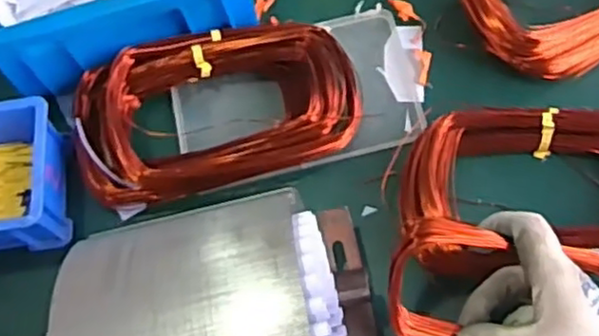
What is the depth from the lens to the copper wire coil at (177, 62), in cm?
49.7
